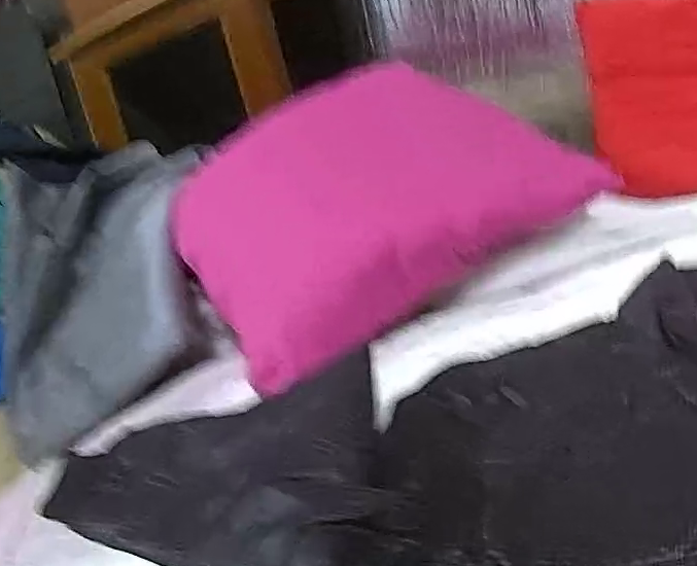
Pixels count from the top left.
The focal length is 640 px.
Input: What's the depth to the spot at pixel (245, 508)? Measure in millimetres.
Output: Approximately 347 millimetres.
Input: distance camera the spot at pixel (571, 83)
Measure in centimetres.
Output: I'd estimate 100.1 centimetres.
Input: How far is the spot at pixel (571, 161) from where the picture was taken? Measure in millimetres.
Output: Estimated at 585 millimetres.
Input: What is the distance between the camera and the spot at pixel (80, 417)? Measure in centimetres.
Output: The camera is 63.8 centimetres from the spot at pixel (80, 417).
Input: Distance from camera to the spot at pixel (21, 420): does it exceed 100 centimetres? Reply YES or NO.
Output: NO.
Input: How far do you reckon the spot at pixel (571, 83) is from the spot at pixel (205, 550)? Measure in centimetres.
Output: Approximately 92.8 centimetres.
